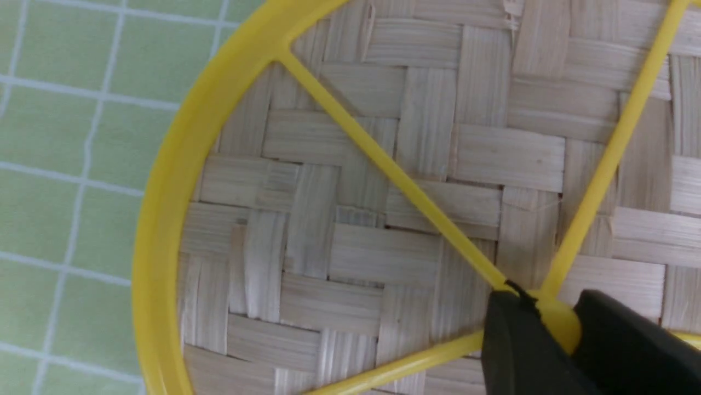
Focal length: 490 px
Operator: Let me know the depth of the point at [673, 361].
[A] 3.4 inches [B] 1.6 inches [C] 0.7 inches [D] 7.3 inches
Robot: A
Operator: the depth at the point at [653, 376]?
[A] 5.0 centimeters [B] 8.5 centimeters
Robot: B
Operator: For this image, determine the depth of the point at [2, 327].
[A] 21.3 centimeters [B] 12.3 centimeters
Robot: A
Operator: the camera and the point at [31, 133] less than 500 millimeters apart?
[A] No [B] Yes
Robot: B
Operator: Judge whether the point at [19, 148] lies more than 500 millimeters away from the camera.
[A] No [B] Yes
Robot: A
